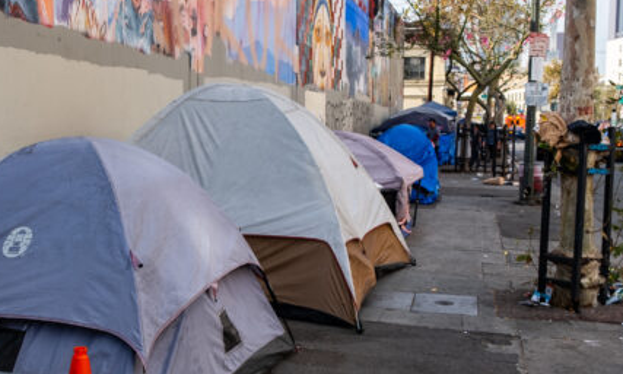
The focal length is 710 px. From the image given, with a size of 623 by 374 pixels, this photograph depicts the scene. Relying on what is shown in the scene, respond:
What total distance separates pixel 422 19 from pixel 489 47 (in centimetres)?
295

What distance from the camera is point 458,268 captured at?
30.4ft

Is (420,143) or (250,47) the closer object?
(250,47)

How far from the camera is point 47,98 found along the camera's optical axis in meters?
6.90

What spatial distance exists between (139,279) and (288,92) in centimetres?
1216

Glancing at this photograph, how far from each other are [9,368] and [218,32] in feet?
28.7

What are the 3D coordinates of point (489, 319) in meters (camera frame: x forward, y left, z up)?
(6.90, -1.68, -1.25)

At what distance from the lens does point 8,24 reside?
620 cm

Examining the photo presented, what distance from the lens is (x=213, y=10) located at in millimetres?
11413

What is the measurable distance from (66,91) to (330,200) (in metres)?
3.02

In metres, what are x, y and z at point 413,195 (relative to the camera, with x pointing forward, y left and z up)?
(15.79, -2.23, -0.17)

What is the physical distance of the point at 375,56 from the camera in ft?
91.9

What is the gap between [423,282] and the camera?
8.40 m

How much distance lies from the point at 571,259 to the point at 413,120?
18668mm

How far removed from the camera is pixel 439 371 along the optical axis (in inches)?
215

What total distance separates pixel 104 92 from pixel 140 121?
97cm

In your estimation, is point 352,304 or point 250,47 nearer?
point 352,304

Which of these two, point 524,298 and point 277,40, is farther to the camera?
point 277,40

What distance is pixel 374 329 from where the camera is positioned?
256 inches

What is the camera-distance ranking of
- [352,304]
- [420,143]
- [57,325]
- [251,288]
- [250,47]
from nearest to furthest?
[57,325] → [251,288] → [352,304] → [250,47] → [420,143]

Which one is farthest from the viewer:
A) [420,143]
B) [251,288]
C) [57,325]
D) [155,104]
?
[420,143]

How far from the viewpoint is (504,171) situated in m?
20.7

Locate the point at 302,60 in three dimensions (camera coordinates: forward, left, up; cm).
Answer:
(1708, 22, 305)
